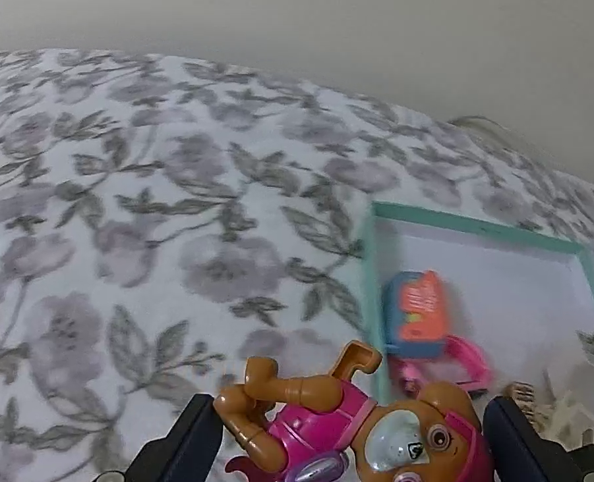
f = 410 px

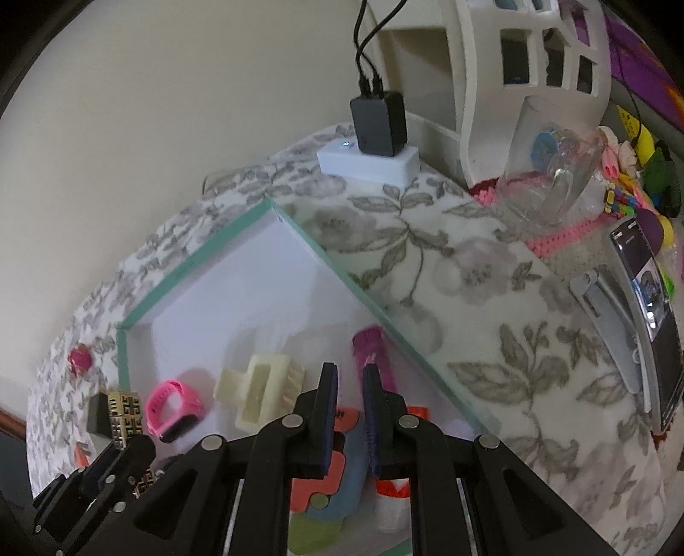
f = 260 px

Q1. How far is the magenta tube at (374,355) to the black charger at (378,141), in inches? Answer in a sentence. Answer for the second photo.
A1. They're about 8.2in apart.

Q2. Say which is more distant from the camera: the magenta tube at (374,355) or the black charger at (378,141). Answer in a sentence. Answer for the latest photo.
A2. That would be the black charger.

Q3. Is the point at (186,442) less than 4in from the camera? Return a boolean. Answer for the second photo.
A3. False

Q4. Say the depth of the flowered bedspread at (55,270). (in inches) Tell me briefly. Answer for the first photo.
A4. 10.5in, roughly.

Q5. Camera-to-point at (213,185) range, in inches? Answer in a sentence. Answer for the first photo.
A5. The depth is 13.5in.

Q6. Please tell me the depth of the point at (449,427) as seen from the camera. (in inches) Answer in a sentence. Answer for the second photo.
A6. I'd estimate 5.4in.

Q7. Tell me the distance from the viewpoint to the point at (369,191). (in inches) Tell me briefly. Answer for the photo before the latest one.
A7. Maybe 14.4in.

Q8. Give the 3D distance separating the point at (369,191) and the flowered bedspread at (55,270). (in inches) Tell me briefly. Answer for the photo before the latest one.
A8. Approximately 10.8in.

